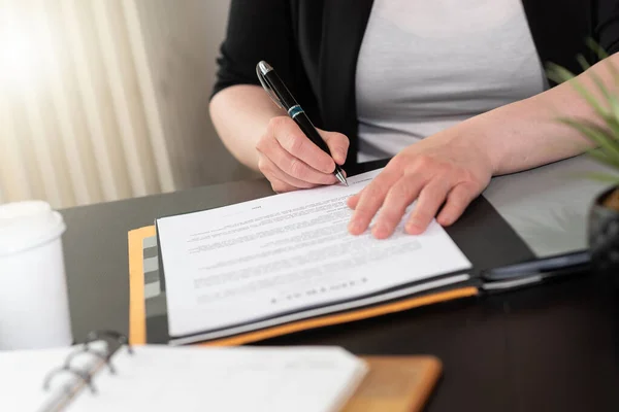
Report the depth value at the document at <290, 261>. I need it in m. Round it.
Around 0.77 m.

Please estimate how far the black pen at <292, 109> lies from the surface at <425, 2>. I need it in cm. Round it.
Around 22 cm.

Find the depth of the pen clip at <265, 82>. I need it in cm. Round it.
Around 99 cm.

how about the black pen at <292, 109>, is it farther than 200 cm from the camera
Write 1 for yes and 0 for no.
0

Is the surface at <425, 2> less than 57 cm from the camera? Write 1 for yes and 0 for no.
0

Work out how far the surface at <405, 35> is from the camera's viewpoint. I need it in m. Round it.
Around 1.11 m.

